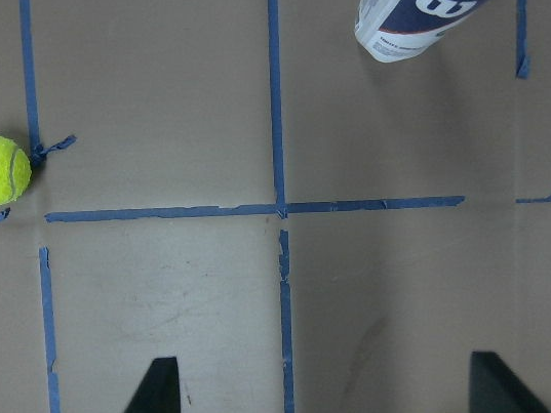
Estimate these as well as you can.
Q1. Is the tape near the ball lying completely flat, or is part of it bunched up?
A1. Part of it is bunched up and twisted, with a loose end sticking out to the side.

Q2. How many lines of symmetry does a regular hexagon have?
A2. Six

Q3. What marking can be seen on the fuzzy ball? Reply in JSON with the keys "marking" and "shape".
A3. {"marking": "pale seam line", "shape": "curved"}

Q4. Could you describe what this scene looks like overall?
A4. A plain greyish-brown surface is marked off with strips of blue tape that form a rough grid. A yellow-green tennis ball sits at the left edge, and a white and dark blue container with lettering is partly in view at the top. Two dark gripper tips poke in from the bottom.

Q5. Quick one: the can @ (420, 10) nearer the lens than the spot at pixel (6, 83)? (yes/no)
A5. Yes.

